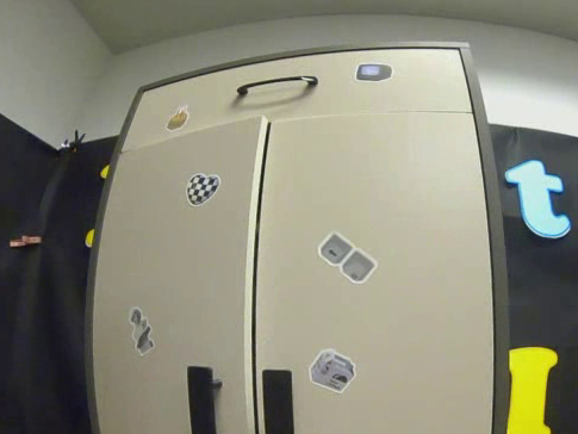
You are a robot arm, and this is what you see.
Report the depth value at point (466, 349). In inches, please. A rough figure will do. around 13 inches
Can you tell how far point (517, 245) is from the camera, in inches? A rough figure will do. around 37 inches
Find the distance between point (310, 150) and the camera. In inches, please. A rough figure will do. around 18 inches
